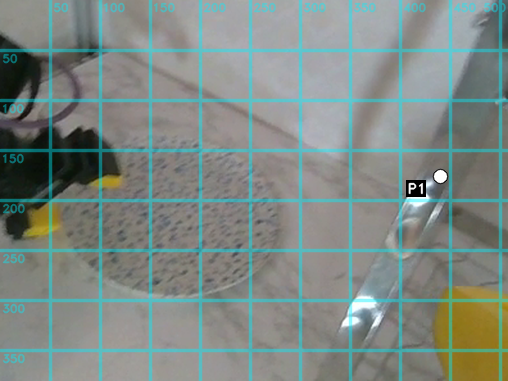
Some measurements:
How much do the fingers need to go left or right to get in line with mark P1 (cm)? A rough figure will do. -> right 15 cm
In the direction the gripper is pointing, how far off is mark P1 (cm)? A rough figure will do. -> 19 cm
